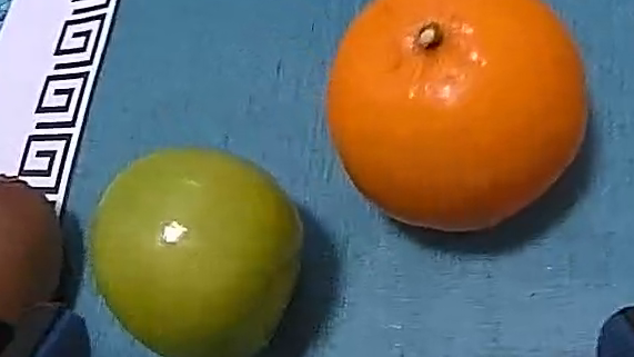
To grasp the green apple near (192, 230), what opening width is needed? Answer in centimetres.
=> 4.8cm
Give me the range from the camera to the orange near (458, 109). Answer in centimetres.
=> 13.4cm
